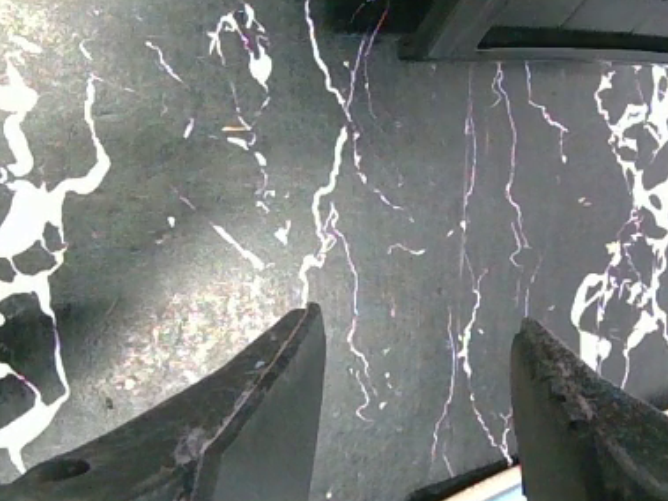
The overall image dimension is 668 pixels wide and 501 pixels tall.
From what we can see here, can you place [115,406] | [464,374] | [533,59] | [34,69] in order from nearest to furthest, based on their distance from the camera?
1. [34,69]
2. [115,406]
3. [533,59]
4. [464,374]

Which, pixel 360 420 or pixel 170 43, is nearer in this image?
pixel 170 43

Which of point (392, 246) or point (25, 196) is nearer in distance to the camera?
point (25, 196)

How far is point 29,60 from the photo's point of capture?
0.163 meters

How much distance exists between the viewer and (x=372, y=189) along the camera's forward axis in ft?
0.696

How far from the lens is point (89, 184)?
17.3 centimetres

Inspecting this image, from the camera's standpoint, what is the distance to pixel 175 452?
0.085 m

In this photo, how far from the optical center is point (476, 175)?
0.231 m

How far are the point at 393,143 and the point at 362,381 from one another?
0.069 metres

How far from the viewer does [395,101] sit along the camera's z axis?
0.211m

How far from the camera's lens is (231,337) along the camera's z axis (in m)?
0.197

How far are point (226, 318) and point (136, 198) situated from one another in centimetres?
3.8

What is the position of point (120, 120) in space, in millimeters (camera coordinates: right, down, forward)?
(-47, -29, 175)

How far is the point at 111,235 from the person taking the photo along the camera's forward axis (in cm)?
17.8

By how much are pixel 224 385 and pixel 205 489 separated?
0.033 m

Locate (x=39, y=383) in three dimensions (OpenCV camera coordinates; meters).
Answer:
(-0.064, 0.029, 0.175)

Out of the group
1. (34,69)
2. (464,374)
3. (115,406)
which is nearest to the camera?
(34,69)

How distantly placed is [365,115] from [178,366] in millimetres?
81

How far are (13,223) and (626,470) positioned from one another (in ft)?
0.449

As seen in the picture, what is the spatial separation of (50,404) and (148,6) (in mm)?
91

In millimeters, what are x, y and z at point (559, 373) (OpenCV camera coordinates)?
(33, 18, 108)

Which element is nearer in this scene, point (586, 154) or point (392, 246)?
point (392, 246)

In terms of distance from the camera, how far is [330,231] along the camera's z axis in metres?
0.208
